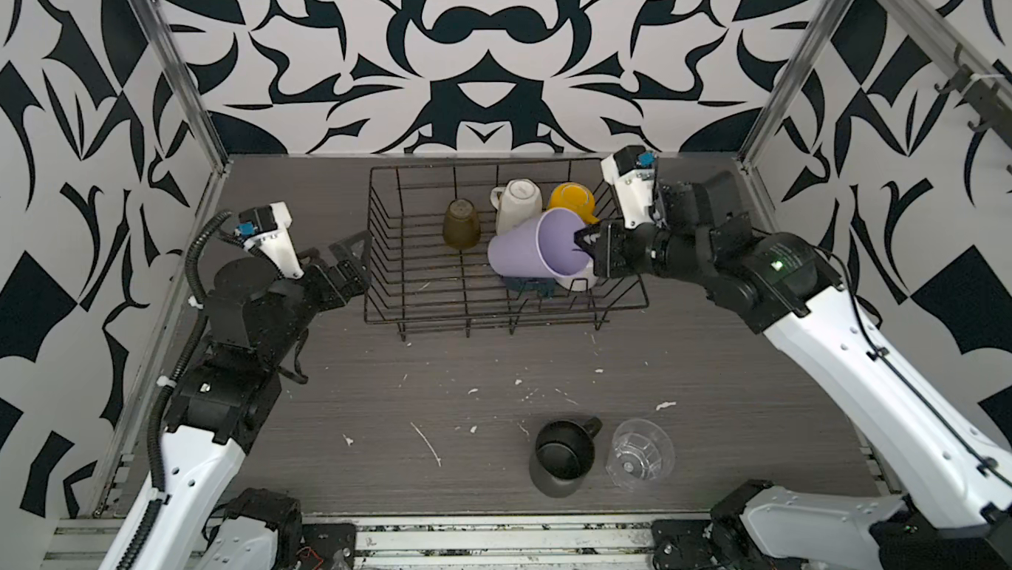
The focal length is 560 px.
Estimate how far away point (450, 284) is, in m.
1.012
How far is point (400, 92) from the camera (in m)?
1.155
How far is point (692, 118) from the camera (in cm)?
120.9
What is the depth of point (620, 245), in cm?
62.4
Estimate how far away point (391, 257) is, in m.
1.044
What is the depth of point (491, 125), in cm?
122.5
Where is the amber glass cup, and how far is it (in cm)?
(462, 225), 101.9 cm
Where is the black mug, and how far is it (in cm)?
(563, 451), 83.3 cm
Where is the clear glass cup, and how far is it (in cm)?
(642, 455), 83.2 cm
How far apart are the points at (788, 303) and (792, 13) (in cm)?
78.4
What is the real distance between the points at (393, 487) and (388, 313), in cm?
27.8
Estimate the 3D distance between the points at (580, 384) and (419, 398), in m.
0.261
